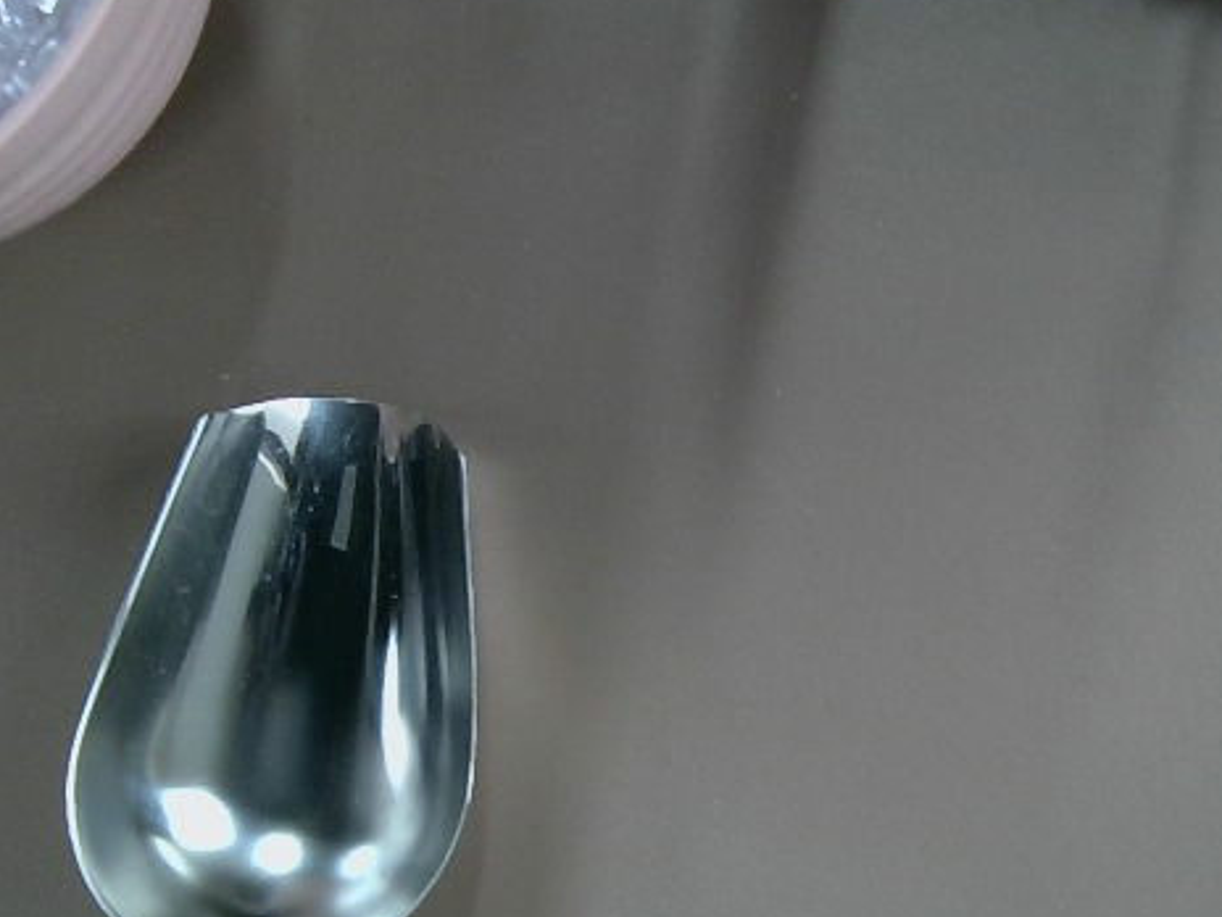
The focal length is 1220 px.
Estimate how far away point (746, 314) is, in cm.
32.9
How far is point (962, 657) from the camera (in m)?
0.333
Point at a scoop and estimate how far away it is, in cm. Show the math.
Location: (272, 752)
Edges: (71, 751), (433, 881)
Span in the image = sqrt((433 - 71)^2 + (881 - 751)^2) = 385 px
True span ≈ 9.4 cm
Distance from the camera = focal length * true span / span in the image = 1220 * 9.4 / 385 = 29.8 cm
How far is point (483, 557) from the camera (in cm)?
33.1
